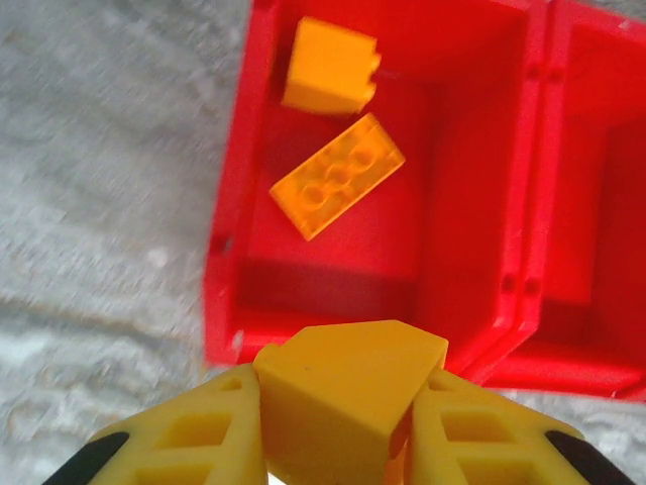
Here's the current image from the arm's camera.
### I need to know which is nearer the camera, the surface at (614, 205) or the surface at (107, 334). Reply in plain English.
It looks like the surface at (107, 334) is nearer.

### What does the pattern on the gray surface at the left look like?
Mottled, with lighter streaks

### In this photo, does the tray near (227, 254) lie less than 3 in from the point the shot was taken from? Return a boolean.
False

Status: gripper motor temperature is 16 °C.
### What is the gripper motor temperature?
16 °C

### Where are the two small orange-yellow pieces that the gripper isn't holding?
They are inside the left red container.

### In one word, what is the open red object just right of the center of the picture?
Bin

### Between the surface at (107, 334) and the tray near (227, 254), how far is it? Reply in plain English.
I get 4.3 in.

